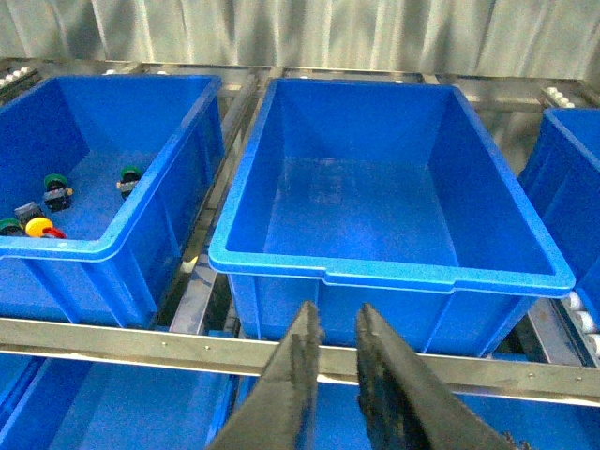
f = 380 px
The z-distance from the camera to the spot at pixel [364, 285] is 34.1 centimeters.
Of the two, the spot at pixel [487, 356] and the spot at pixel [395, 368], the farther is the spot at pixel [487, 356].
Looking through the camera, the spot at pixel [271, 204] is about 67.6 centimeters away.
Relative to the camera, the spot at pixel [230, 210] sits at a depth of 43.1 centimeters.
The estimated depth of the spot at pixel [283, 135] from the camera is 80.3 centimeters.
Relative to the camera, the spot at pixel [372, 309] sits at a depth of 9.2 centimeters.
